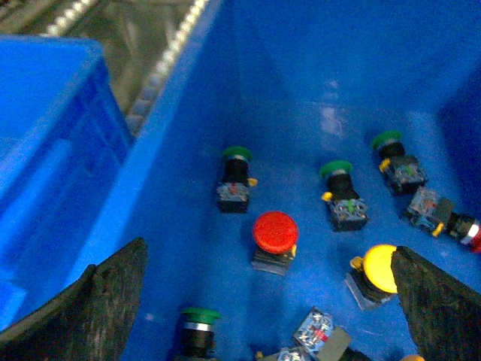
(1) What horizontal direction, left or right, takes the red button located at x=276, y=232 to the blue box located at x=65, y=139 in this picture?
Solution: left
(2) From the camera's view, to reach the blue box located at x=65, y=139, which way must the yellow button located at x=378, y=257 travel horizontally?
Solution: left
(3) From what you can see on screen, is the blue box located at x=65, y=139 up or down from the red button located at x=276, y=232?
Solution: up
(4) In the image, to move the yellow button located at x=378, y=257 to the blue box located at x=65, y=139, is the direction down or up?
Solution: up
